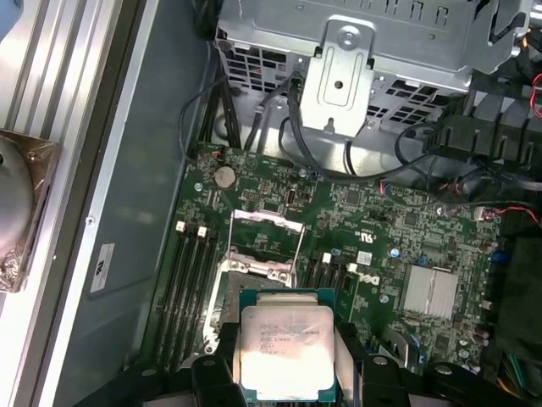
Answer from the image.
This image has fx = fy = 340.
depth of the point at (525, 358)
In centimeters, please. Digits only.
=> 26
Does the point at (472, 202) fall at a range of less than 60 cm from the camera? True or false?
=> True
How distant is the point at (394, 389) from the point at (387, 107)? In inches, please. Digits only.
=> 10
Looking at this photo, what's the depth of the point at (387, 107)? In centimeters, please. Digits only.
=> 30
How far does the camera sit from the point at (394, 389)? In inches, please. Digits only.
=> 4
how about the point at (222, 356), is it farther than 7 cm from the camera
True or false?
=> True
